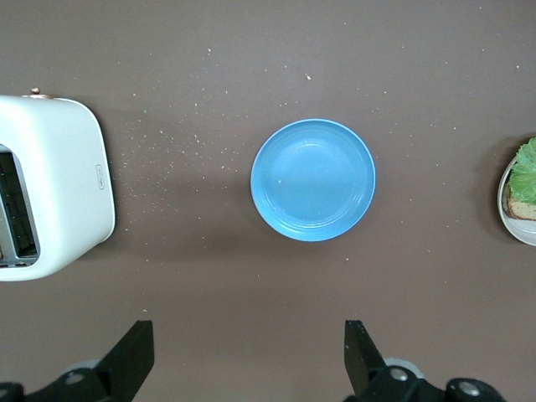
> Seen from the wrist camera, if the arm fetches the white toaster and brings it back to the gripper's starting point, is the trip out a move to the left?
Yes
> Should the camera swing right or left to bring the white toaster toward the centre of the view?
Left
